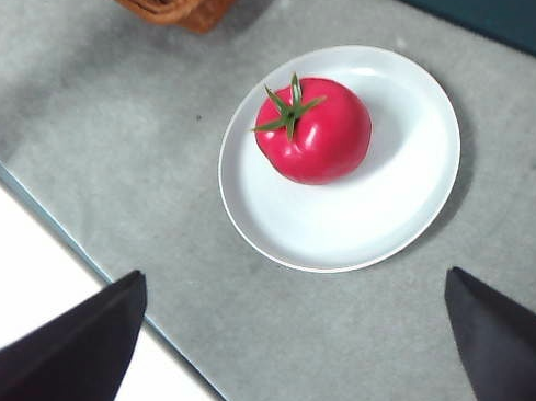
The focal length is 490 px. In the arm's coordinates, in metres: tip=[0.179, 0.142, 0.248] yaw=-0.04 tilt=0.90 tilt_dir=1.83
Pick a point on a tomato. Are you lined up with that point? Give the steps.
Tomato: pixel (315, 132)
Where the gripper would land if lowered vertically: (419, 370)
Gap right in the image ~ -0.045 m
Gap up in the image ~ 0.143 m
Image right, in the arm's axes = (cos(yaw), sin(yaw)) = (cos(-0.04), sin(-0.04)) = (0.999, -0.040)
Image up, in the arm's axes = (-sin(yaw), cos(yaw)) = (0.040, 0.999)
Move = gap right * image right + gap up * image up = -0.045 * (0.999, -0.040) + 0.143 * (0.040, 0.999) = (-0.039, 0.145) m
New position = tip + move = (0.179, 0.142) + (-0.039, 0.145) = (0.140, 0.287) m
Distance to move = sqrt((-0.039)**2 + 0.145**2) = 0.150 m
Lined up (within 0.02 m)? 0.150 >= 0.02, so no
